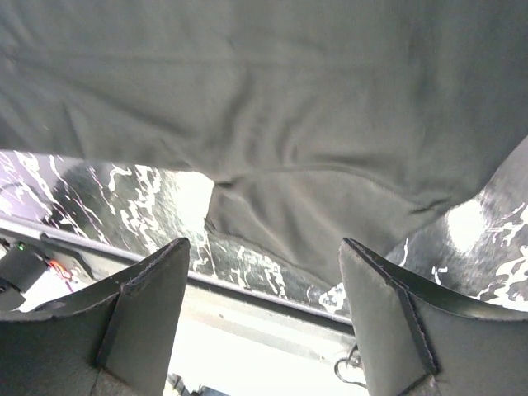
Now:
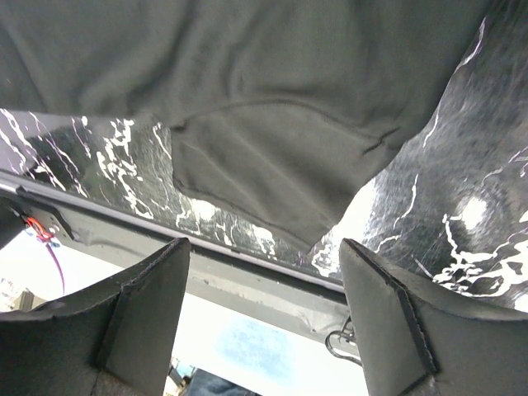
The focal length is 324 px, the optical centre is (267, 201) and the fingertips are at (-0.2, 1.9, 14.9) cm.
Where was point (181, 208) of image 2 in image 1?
[199, 256]
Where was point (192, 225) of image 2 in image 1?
[208, 270]
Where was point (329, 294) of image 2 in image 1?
[336, 326]
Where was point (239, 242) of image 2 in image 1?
[252, 284]
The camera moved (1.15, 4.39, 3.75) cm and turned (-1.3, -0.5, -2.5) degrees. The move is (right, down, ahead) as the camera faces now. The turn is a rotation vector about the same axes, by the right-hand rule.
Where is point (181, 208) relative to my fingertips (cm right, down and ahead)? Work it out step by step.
Match in image 1: (199, 256)
Lens distortion: small
With the camera's turn undone = (199, 256) rotated by (1.3, 0.5, 2.5) degrees = (200, 245)
Shift in y = 245 − 208 = 37 px
Pixels from centre = 245 − 201 = 44 px
Depth = (focal length × move down − pixels from centre × move ahead) ÷ shift = (324 × 4.39 − 44 × 3.75) ÷ 37 = (1422.36 − 165) ÷ 37 = 1257.36 ÷ 37 = 34.0 cm
Right of the camera = (x − centre x) × depth ÷ focal length = (181 − 267) × 34.0 ÷ 324 = -9.0 cm
Down from the camera = (y − centre y) × depth ÷ focal length = (208 − 201) × 34.0 ÷ 324 = 0.7 cm
From the fingertips = (right, down, depth) − fingertips = (-9.0, 0.7, 34.0) − (-0.2, 1.9, 14.9) = (-8.8, -1.2, 19.1) cm
Between the fingers? no
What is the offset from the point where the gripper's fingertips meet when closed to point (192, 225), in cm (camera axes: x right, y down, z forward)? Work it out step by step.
Match in image 1: (208, 270)
Lens distortion: small
With the camera's turn undone = (208, 270) rotated by (1.3, 0.5, 2.5) degrees = (208, 260)
Shift in y = 260 − 225 = 35 px
Pixels from centre = 260 − 201 = 59 px
Depth = (focal length × move down − pixels from centre × move ahead) ÷ shift = (324 × 4.39 − 59 × 3.75) ÷ 35 = (1422.36 − 221.25) ÷ 35 = 1201.11 ÷ 35 = 34.3 cm
Right of the camera = (x − centre x) × depth ÷ focal length = (192 − 267) × 34.3 ÷ 324 = -7.9 cm
Down from the camera = (y − centre y) × depth ÷ focal length = (225 − 201) × 34.3 ÷ 324 = 2.5 cm
From the fingertips = (right, down, depth) − fingertips = (-7.9, 2.5, 34.3) − (-0.2, 1.9, 14.9) = (-7.7, 0.6, 19.4) cm
Between the fingers? no
